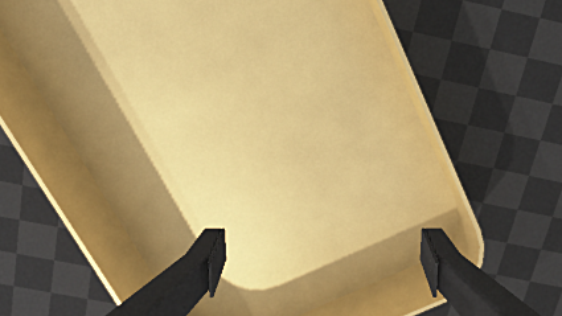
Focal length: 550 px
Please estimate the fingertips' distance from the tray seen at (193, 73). 14.6 cm
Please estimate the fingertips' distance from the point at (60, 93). 18.6 cm
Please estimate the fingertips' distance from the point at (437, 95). 14.6 cm
